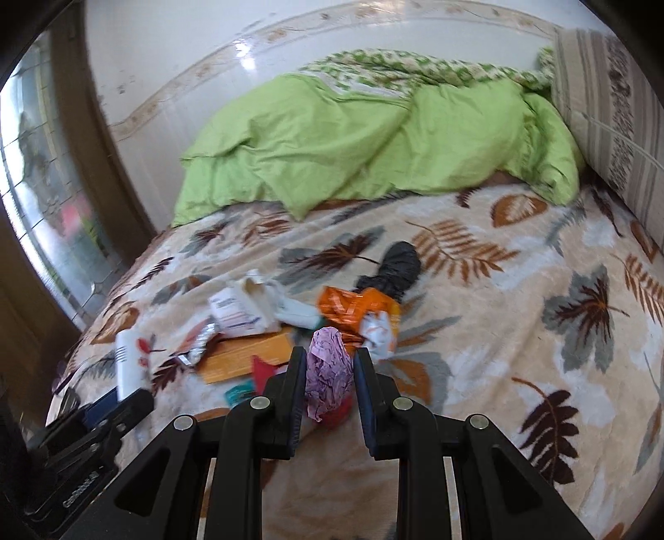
Estimate how far from the lens point (265, 102) is. (Unit: millimetres) Leave out the unit.
Answer: 459
Depth estimate for point (406, 364), please. (Unit: millimetres) Leave out the unit.
Answer: 205
What's the depth of point (134, 178) in this frame, in millimetres? Leave out the unit.
Answer: 828
Camera distance of point (407, 196), in millimetres? Leave out the unit.
Answer: 455
